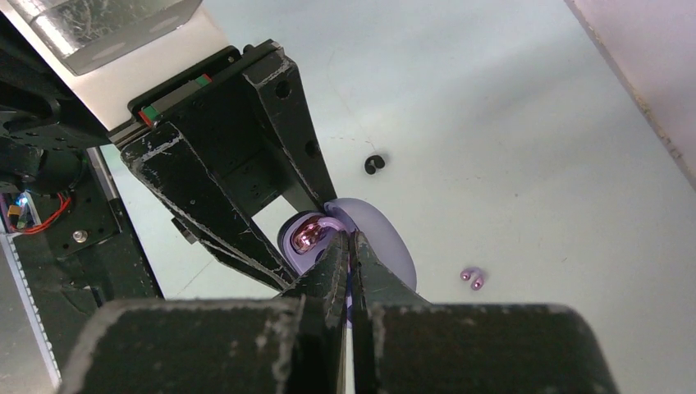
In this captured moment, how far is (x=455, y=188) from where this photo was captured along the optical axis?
470mm

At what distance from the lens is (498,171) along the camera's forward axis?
481mm

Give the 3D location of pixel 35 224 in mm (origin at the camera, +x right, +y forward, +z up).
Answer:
(-366, 405, -30)

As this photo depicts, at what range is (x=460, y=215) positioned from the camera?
18.23 inches

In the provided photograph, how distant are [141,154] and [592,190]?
0.552m

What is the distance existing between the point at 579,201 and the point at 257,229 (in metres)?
0.482

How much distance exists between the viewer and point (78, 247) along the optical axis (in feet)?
1.312

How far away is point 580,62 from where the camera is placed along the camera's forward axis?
1.747 feet

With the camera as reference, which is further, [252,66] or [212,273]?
[212,273]

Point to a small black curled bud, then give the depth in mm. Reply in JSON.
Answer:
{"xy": [374, 164], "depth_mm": 460}

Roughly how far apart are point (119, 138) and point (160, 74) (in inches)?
1.12

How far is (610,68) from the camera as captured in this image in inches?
21.13

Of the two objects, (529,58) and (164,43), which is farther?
(529,58)

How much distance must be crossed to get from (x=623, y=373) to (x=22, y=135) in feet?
2.119

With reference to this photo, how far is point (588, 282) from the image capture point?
0.462m

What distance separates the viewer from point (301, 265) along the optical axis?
0.159 metres

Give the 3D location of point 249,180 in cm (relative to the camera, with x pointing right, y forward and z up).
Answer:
(-5.0, 17.3, 0.9)
